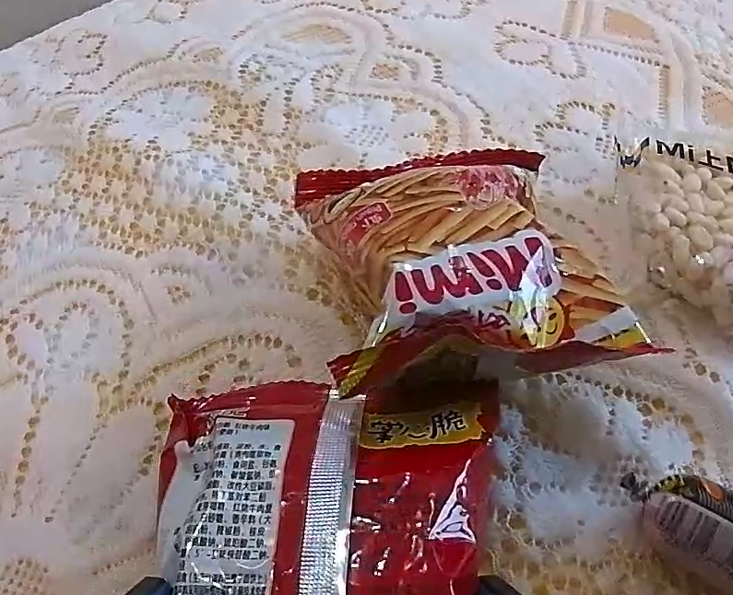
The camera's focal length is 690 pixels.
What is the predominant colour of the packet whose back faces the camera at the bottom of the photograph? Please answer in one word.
Red
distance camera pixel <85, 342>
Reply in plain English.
I'd say 21.3 centimetres.
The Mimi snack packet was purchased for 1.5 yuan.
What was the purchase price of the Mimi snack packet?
1.5 yuan
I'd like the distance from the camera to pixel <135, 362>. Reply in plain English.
That's 20.6 centimetres.
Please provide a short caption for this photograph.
Several packaged food items rest on a patterned lace cloth.
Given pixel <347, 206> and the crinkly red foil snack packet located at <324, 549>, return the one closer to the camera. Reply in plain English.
The crinkly red foil snack packet located at <324, 549> is closer to the camera.
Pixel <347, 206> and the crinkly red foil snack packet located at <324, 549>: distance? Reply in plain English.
Around 10.3 centimetres, point to point.
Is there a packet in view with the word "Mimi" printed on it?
Yes, there is.
